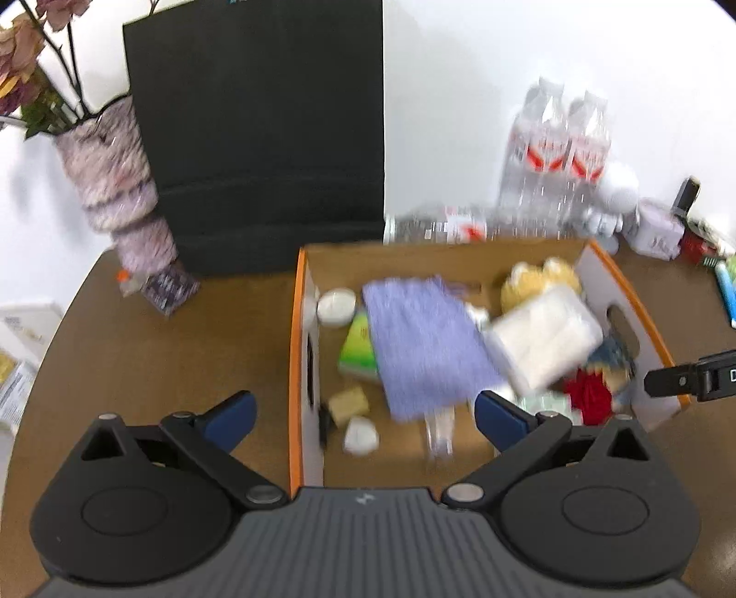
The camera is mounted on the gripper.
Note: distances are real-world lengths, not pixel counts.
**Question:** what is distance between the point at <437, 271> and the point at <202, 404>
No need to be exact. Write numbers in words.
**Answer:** Twenty-seven centimetres

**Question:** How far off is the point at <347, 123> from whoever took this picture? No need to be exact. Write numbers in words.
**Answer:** Twenty-seven centimetres

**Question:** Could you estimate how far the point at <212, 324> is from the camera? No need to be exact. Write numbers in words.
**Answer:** Thirty-five centimetres

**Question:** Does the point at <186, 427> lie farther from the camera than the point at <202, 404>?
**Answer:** Nope

